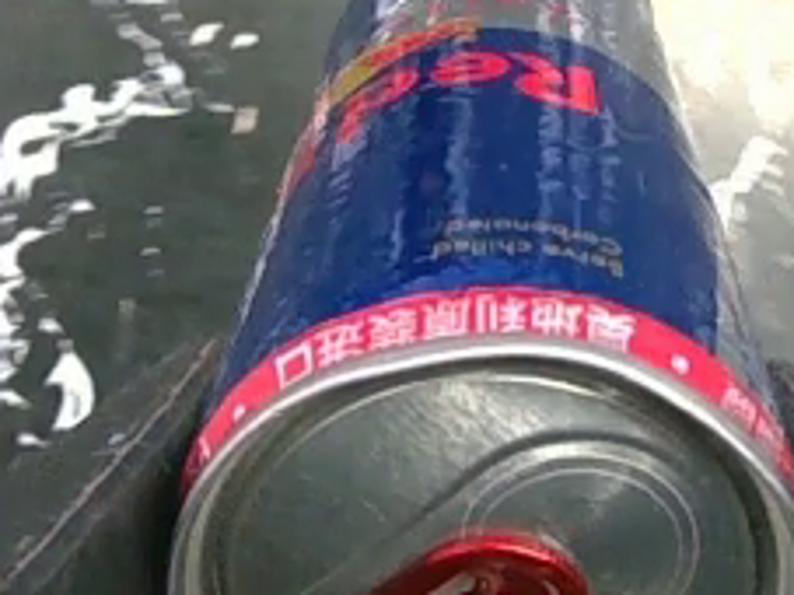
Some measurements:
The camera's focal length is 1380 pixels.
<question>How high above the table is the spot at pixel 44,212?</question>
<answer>Its height is 0 centimeters.</answer>
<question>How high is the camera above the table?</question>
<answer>The camera is at 42 centimeters.</answer>
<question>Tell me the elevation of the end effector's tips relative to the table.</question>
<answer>The drop is 27 centimeters.</answer>
